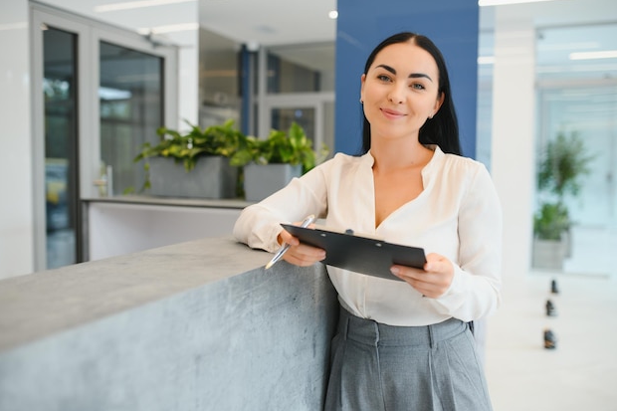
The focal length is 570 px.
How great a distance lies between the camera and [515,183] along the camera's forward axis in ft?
21.5

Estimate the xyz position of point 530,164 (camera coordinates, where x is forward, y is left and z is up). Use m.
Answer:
(6.49, -2.54, 0.47)

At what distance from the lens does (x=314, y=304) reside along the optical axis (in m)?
1.48

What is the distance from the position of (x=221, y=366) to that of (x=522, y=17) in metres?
6.25

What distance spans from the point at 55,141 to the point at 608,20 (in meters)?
5.55

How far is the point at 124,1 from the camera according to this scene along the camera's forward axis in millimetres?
4832

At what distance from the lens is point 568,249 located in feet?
23.4

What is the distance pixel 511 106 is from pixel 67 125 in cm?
471

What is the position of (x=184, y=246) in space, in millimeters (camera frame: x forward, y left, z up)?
(1497, 327, -108)

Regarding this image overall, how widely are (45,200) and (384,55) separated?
3.46 meters

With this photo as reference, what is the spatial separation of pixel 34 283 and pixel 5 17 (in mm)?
3423

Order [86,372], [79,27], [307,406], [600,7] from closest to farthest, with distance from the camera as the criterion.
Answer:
[86,372] → [307,406] → [79,27] → [600,7]

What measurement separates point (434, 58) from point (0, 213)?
3.34 meters

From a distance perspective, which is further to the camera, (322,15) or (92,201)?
(322,15)

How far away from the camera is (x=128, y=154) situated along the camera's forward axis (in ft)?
16.6

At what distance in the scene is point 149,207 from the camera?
2789 mm

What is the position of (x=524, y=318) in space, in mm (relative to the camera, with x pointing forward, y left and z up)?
(4918, -1876, -983)

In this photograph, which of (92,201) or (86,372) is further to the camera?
(92,201)

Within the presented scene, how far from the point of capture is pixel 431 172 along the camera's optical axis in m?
1.46

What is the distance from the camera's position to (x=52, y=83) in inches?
166

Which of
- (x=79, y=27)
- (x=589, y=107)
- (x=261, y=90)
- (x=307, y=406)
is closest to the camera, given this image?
(x=307, y=406)

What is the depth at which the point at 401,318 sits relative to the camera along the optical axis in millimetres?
1376
